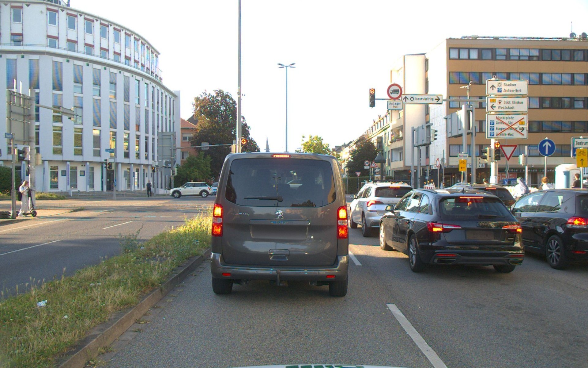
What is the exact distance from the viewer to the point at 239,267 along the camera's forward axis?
6140 mm

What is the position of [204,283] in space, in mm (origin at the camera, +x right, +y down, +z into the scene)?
(-1423, 1471, 7460)

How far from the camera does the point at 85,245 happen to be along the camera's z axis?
39.4ft

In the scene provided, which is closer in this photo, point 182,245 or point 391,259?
point 182,245

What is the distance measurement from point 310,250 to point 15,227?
16.1 metres

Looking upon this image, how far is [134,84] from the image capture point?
6764 cm

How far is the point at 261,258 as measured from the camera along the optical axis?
20.4 ft

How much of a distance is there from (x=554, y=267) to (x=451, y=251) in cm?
290

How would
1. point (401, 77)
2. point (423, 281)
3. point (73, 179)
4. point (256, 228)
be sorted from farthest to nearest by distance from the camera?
point (401, 77) > point (73, 179) > point (423, 281) > point (256, 228)

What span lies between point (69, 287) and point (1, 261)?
4.78m

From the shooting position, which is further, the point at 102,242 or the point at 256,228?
the point at 102,242

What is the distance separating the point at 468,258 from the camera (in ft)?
25.9

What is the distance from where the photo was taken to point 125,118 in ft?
216

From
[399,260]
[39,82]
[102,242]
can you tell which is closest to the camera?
[399,260]

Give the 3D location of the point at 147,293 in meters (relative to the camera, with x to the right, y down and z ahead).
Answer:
(-1.87, 1.33, 6.12)

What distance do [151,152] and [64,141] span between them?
49.3ft

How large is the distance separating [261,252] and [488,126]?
19.6 meters

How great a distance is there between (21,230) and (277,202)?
14168 mm

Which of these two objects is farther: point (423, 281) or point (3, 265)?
point (3, 265)

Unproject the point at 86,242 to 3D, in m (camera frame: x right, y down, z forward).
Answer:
(-5.51, 1.51, 12.82)

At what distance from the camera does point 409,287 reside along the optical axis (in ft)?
24.6

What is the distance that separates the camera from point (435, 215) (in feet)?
27.0

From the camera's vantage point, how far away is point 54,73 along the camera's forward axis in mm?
57824
